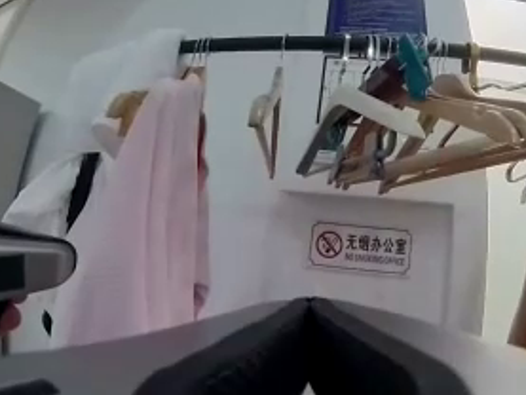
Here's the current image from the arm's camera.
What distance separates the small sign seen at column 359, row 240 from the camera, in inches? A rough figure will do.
Roughly 27 inches.

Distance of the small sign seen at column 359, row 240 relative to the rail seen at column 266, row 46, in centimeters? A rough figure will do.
Roughly 49 centimeters.

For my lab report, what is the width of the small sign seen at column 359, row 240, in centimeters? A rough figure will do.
Roughly 11 centimeters.

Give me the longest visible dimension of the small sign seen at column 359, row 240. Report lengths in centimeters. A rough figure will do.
Roughly 25 centimeters.

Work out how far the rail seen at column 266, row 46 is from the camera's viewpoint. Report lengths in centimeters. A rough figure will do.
Roughly 47 centimeters.

